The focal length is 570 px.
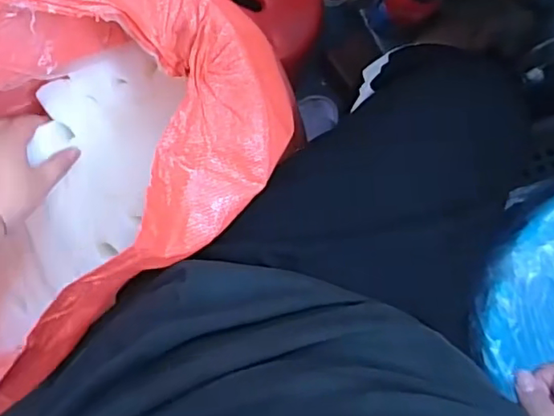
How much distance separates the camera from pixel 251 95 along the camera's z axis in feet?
1.590

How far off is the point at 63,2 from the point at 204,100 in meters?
0.140

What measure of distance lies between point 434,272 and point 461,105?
160mm

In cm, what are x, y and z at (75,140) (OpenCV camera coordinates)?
(-21.4, -7.2, 57.8)

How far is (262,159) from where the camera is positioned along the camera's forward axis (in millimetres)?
490

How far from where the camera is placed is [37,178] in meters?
0.513

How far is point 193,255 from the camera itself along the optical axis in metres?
0.473

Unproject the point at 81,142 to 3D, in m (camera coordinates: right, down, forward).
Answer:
(-0.209, -0.071, 0.581)

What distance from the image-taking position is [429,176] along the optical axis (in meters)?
0.545

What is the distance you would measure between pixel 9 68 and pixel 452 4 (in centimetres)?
72.9

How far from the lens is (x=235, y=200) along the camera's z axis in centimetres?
48.8

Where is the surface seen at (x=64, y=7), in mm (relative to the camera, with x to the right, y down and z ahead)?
(-169, -159, 419)

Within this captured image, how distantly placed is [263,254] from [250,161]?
7.9cm

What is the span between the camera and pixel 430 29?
0.955 m

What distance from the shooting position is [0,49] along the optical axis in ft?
1.551

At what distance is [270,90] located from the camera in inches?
20.09
